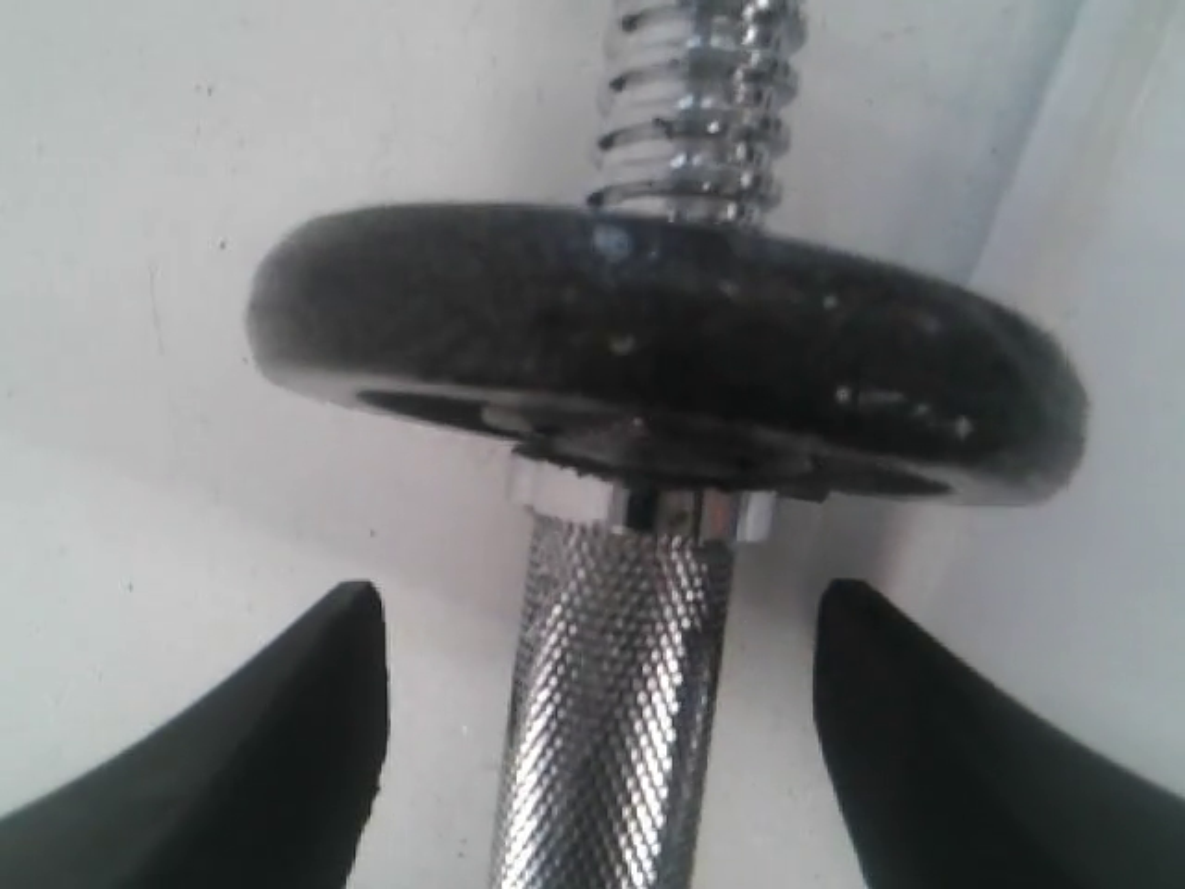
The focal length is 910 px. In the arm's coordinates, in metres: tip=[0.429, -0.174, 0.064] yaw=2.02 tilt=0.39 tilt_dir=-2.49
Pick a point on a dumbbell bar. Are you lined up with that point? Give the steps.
Dumbbell bar: at (611, 743)
Spot straight below the gripper: (601, 646)
Offset right in the image: about 0.003 m
Offset up in the image: about -0.006 m
Image right, in the arm's axes = (cos(yaw), sin(yaw)) = (cos(2.02), sin(2.02)) = (-0.434, 0.901)
Image up, in the arm's axes = (-sin(yaw), cos(yaw)) = (-0.901, -0.434)
Move = offset right * image right + offset up * image up = 0.003 * (-0.434, 0.901) + (-0.006) * (-0.901, -0.434) = (0.004, 0.005) m
Target = tip + move = (0.429, -0.174) + (0.004, 0.005) = (0.433, -0.169) m
Length of the move = sqrt(0.004^2 + 0.005^2) = 0.006 m
Lined up (within 0.02 m)? 0.006 < 0.02, so yes
